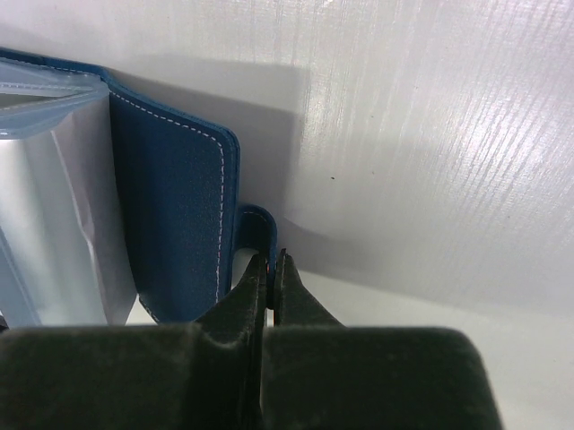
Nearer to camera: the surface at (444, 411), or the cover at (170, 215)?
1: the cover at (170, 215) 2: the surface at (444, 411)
2
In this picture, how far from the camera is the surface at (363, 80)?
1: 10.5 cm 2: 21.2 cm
1
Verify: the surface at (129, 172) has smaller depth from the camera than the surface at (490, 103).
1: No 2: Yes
1
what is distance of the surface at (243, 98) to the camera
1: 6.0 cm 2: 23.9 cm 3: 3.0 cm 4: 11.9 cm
4
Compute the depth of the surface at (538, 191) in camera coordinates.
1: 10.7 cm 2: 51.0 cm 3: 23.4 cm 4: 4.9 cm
1
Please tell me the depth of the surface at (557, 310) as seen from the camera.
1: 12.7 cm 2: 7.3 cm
1
